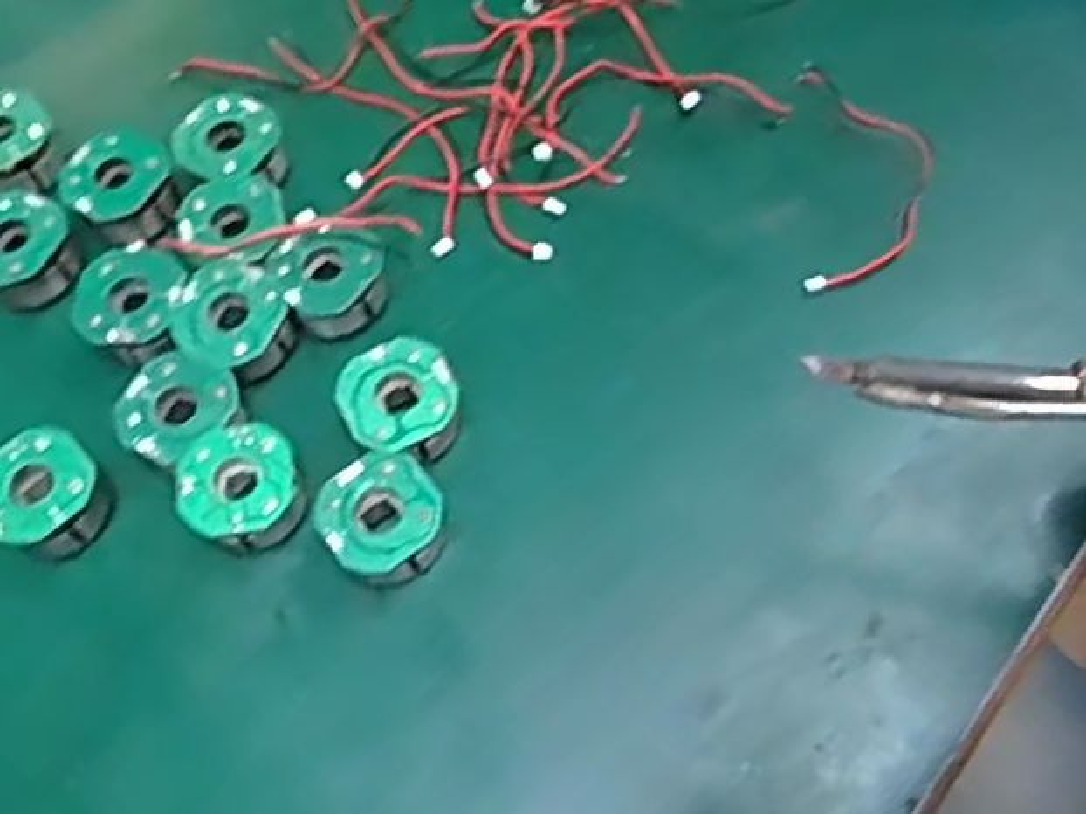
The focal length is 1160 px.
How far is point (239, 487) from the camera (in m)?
0.302
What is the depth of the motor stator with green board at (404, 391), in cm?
32.1
